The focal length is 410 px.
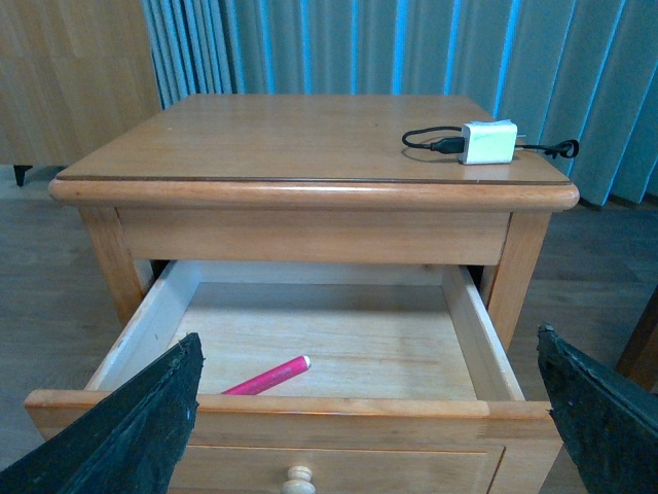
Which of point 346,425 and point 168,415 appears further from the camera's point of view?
point 346,425

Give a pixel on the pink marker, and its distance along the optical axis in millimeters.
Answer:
(266, 375), 417 millimeters

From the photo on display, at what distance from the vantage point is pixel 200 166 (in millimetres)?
399

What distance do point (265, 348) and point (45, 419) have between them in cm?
22.1

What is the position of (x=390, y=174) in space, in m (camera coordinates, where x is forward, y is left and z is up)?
(0.383, -0.056, 0.072)

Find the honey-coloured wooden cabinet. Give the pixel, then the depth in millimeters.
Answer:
(309, 144), 463 millimeters

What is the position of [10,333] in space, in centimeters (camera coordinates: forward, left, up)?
(93.7, 73.7, -19.0)

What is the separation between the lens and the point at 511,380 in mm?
339

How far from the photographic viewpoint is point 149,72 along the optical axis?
1.39m

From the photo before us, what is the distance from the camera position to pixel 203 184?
1.211 feet

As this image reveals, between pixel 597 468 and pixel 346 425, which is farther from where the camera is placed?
pixel 346 425

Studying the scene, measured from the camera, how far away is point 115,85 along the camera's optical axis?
1.42 meters

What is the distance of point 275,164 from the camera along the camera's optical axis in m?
0.40

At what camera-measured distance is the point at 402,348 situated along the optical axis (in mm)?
464

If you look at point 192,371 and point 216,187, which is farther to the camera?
point 216,187

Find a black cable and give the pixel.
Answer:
(448,146)

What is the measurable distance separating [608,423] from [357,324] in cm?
42.5

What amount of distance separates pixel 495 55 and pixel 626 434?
146.2 cm

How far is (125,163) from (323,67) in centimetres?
106.3

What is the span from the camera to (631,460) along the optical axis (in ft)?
0.23
